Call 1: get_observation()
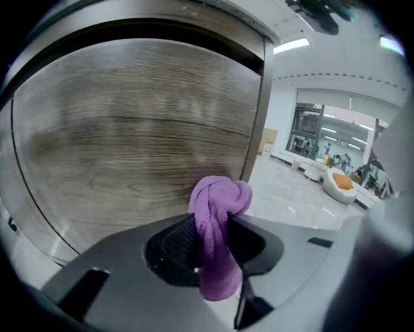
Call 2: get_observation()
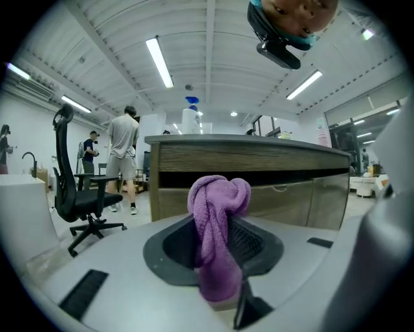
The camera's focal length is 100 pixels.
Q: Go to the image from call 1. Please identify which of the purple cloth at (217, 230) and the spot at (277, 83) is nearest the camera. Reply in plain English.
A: The purple cloth at (217, 230) is in front.
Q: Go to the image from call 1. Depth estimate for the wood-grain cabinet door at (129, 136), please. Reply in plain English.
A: Somewhere near 67 mm.
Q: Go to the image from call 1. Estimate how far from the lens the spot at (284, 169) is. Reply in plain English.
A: Roughly 2151 mm.
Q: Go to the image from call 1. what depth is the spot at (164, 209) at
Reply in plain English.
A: I'd estimate 109 mm.
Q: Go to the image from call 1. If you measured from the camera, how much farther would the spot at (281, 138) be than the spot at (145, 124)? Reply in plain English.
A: 2814 mm behind.
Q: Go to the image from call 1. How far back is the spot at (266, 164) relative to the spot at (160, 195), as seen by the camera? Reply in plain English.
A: The spot at (266, 164) is 2127 mm farther back.
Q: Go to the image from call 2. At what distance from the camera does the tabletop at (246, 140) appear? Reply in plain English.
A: 170 mm or so.
